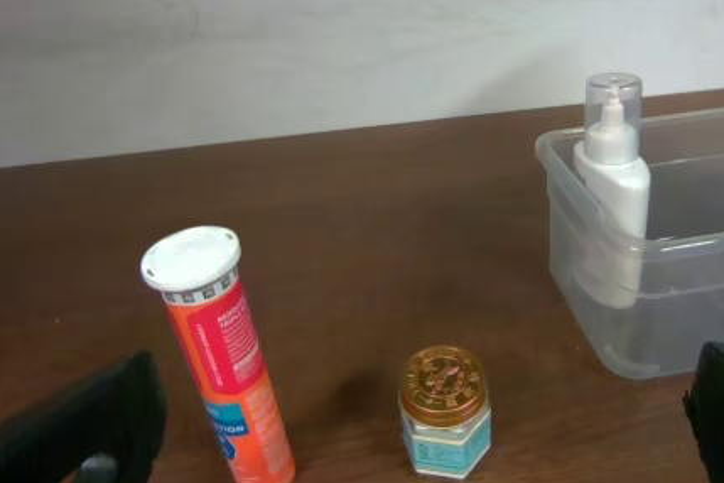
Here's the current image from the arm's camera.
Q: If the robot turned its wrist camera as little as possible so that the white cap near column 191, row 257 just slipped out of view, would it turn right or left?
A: right
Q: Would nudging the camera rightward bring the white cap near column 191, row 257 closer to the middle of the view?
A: no
